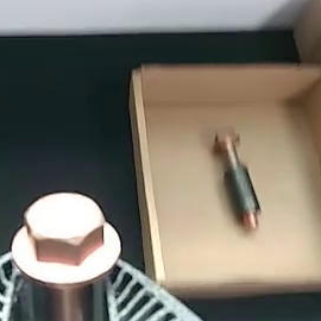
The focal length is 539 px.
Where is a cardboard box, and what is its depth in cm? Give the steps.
Pixel: (152, 190)
Edge pixels: (251, 64), (266, 292)
Span in pixels = sqrt((266 - 251)^2 + (292 - 64)^2) = 228 px
True span ≈ 16.2 cm
Depth = focal length * true span / span in pixels = 539 * 16.2 / 228 = 38.3 cm
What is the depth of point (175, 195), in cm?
38.3
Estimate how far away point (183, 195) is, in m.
0.385
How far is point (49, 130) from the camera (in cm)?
39.7
